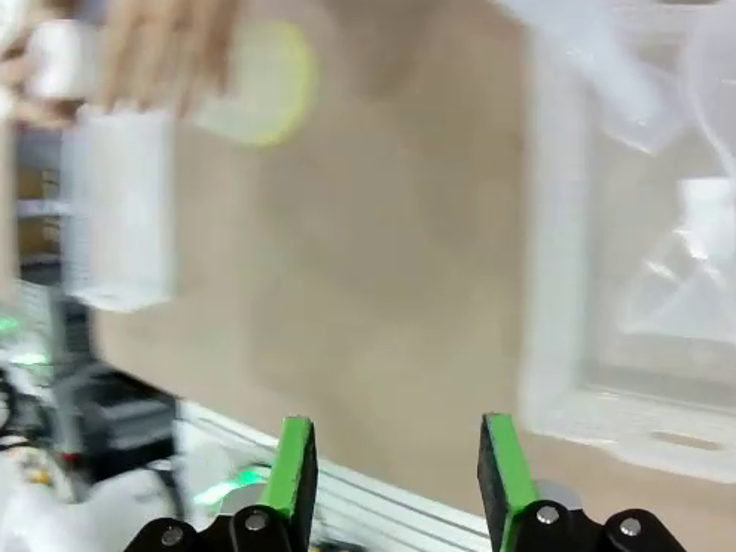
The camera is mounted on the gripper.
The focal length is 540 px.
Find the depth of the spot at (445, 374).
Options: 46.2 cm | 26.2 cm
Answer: 46.2 cm
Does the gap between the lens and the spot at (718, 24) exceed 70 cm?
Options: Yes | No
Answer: No
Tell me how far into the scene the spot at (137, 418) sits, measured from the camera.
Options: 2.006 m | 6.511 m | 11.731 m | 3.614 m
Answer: 2.006 m
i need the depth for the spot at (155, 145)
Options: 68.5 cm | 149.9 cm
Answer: 68.5 cm
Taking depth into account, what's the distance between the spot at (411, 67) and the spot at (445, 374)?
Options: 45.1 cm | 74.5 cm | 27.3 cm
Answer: 27.3 cm
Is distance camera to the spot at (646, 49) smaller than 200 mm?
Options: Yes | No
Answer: No
